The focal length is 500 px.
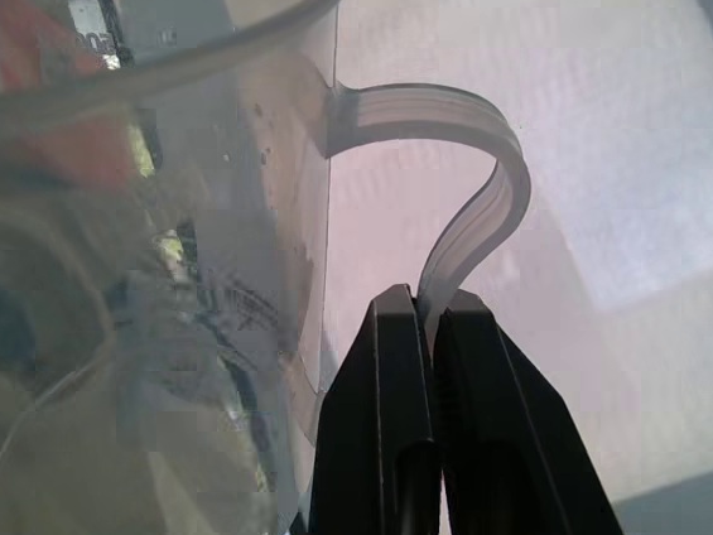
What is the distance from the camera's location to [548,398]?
2.79 inches

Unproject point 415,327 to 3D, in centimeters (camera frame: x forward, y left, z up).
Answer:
(7.7, -0.9, -0.9)

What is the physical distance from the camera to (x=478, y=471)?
65 mm

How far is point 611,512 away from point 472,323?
3.1 centimetres

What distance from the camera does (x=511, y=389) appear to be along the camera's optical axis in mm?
68

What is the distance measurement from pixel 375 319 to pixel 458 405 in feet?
0.063

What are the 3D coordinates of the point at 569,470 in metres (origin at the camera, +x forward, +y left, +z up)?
(0.062, -0.027, -0.025)

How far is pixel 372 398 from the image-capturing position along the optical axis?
0.223ft

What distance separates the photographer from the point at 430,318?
0.082 m

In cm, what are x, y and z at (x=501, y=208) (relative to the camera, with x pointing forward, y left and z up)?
(8.2, -2.4, 1.0)

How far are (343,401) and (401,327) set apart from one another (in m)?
0.015

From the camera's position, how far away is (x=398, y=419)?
0.064m

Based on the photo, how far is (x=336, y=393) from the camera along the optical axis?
2.88 inches

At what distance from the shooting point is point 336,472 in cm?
6.2

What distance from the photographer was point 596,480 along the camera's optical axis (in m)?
0.062

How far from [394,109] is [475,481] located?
0.055 m
